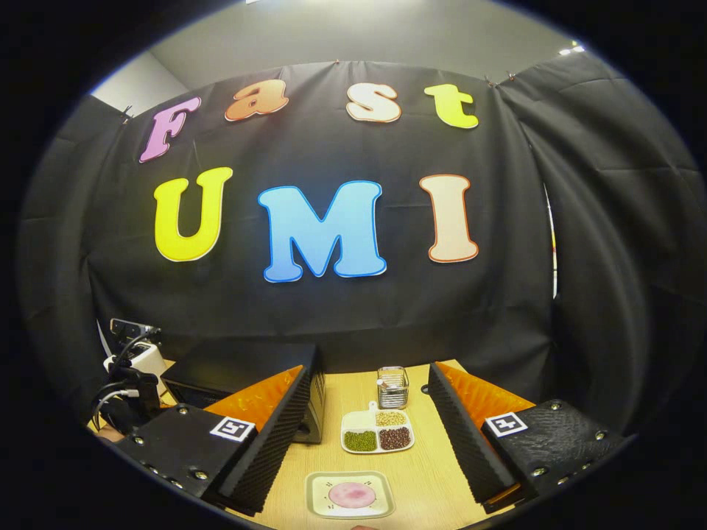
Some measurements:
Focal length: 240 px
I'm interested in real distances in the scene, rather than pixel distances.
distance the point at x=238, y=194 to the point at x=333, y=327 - 53.6 centimeters.
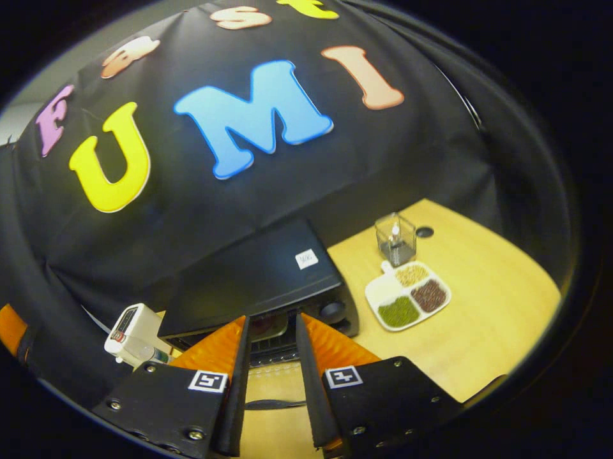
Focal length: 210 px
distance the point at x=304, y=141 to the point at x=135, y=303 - 79.9 centimeters.
